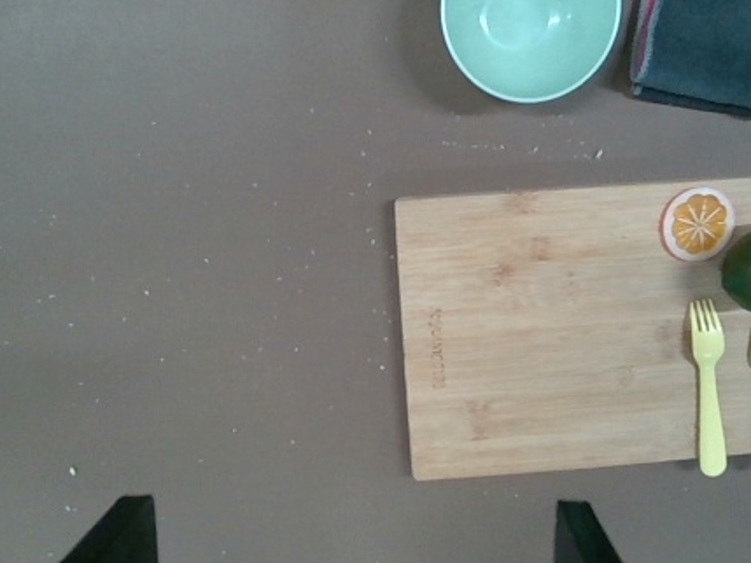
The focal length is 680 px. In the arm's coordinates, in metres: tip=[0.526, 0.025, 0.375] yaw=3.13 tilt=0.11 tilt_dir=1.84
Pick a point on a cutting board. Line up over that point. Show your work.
Cutting board: pixel (545, 298)
Spot straight below the gripper: (373, 243)
Offset right in the image ≈ 0.134 m
Offset up in the image ≈ -0.043 m
Image right, in the arm's axes = (cos(yaw), sin(yaw)) = (cos(3.13), sin(3.13)) = (-1.000, 0.012)
Image up, in the arm's axes = (-sin(yaw), cos(yaw)) = (-0.012, -1.000)
Move = offset right × image right + offset up × image up = 0.134 × (-1.000, 0.012) + (-0.043) × (-0.012, -1.000) = (-0.133, 0.045) m
New position = tip + move = (0.526, 0.025) + (-0.133, 0.045) = (0.393, 0.070) m
Length of the move = √((-0.133)² + 0.045²) = 0.140 m
Already lined up (within 0.02 m)? 0.140 ≥ 0.02, so no
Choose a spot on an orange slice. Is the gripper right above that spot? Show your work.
Orange slice: pixel (695, 228)
Spot straight below the gripper: (373, 243)
Offset right in the image ≈ 0.247 m
Offset up in the image ≈ 0.012 m
Image right, in the arm's axes = (cos(yaw), sin(yaw)) = (cos(3.13), sin(3.13)) = (-1.000, 0.012)
Image up, in the arm's axes = (-sin(yaw), cos(yaw)) = (-0.012, -1.000)
Move = offset right × image right + offset up × image up = 0.247 × (-1.000, 0.012) + 0.012 × (-0.012, -1.000) = (-0.247, -0.009) m
New position = tip + move = (0.526, 0.025) + (-0.247, -0.009) = (0.279, 0.016) m
Length of the move = √((-0.247)² + (-0.009)²) = 0.247 m
Lined up (within 0.02 m)? 0.247 ≥ 0.02, so no
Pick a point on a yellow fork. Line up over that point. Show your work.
Yellow fork: pixel (708, 338)
Spot straight below the gripper: (373, 243)
Offset right in the image ≈ 0.262 m
Offset up in the image ≈ -0.076 m
Image right, in the arm's axes = (cos(yaw), sin(yaw)) = (cos(3.13), sin(3.13)) = (-1.000, 0.012)
Image up, in the arm's axes = (-sin(yaw), cos(yaw)) = (-0.012, -1.000)
Move = offset right × image right + offset up × image up = 0.262 × (-1.000, 0.012) + (-0.076) × (-0.012, -1.000) = (-0.261, 0.079) m
New position = tip + move = (0.526, 0.025) + (-0.261, 0.079) = (0.265, 0.104) m
Length of the move = √((-0.261)² + 0.079²) = 0.273 m
Already lined up (within 0.02 m)? 0.273 ≥ 0.02, so no
